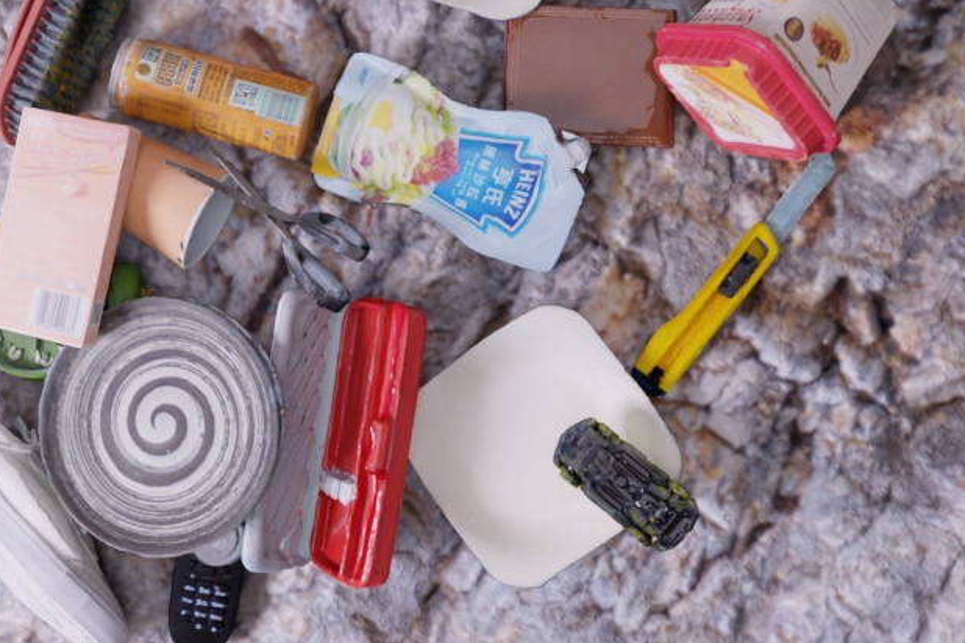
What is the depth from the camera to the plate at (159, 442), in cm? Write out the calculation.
Opposite edges: (159, 296), (159, 558)
Real size across the line of sight ≈ 18.2 cm
Size in pixels = 558 - 296 = 262 px
Focal length ≈ 1430 px
Distance from the camera = focal length * real size / size in pixels = 1430 * 18.2 / 262 = 99.3 cm
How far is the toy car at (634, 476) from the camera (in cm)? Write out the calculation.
Opposite edges: (563, 432), (687, 534)
Real size across the line of sight ≈ 11.0 cm
Size in pixels = sqrt((687 - 563)^2 + (534 - 432)^2) = 161 px
Distance from the camera = focal length * real size / size in pixels = 1430 * 11.0 / 161 = 97.7 cm
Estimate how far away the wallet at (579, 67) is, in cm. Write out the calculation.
Opposite edges: (504, 102), (674, 102)
Real size across the line of sight ≈ 12.2 cm
Size in pixels = 674 - 504 = 170 px
Distance from the camera = focal length * real size / size in pixels = 1430 * 12.2 / 170 = 102.6 cm
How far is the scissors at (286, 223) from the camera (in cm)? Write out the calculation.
Opposite edges: (172, 160), (336, 312)
Real size across the line of sight ≈ 15.6 cm
Size in pixels = sqrt((336 - 172)^2 + (312 - 160)^2) = 224 px
Distance from the camera = focal length * real size / size in pixels = 1430 * 15.6 / 224 = 99.6 cm
